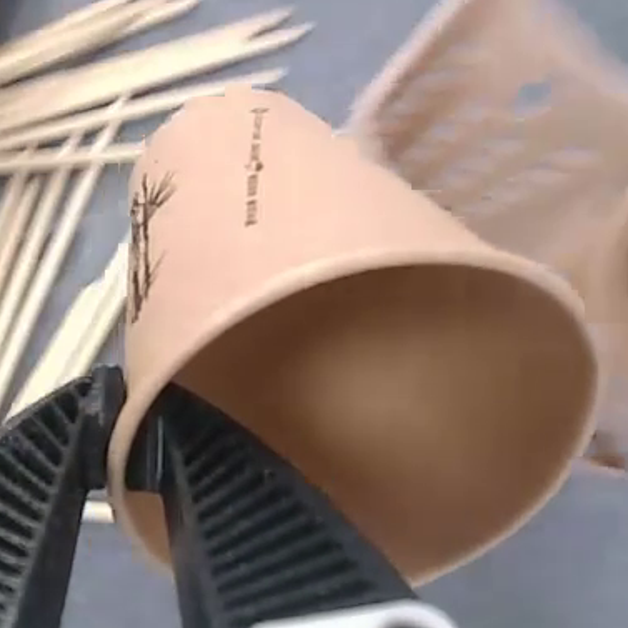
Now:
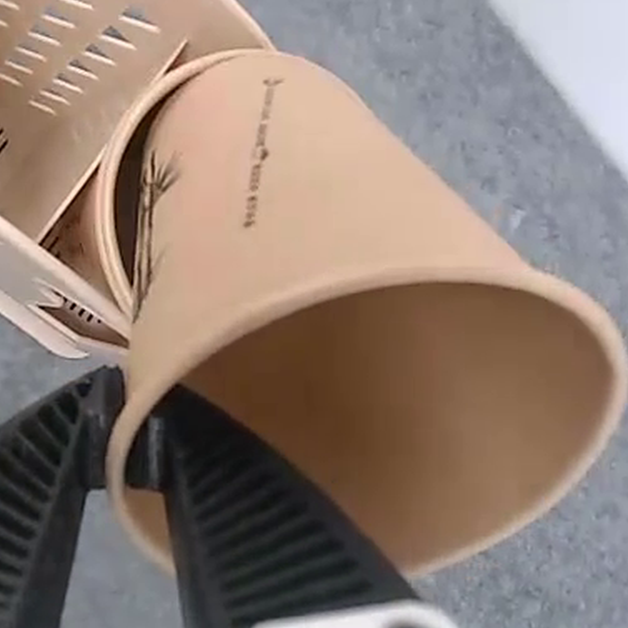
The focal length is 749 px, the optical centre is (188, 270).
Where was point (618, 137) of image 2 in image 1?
out of view
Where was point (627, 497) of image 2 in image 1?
out of view
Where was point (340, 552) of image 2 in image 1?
on the gripper
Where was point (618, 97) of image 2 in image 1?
out of view
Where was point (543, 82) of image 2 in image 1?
out of view
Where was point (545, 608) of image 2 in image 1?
out of view
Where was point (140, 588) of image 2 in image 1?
out of view
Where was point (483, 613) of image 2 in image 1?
out of view
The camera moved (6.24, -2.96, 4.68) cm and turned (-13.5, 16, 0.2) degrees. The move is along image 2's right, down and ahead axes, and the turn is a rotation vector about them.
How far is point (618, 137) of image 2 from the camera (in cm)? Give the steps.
Match in image 1: out of view, so can't triangulate
Depth ≈ 47.5 cm
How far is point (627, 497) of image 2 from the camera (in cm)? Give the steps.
Match in image 1: out of view, so can't triangulate
Depth ≈ 48.2 cm
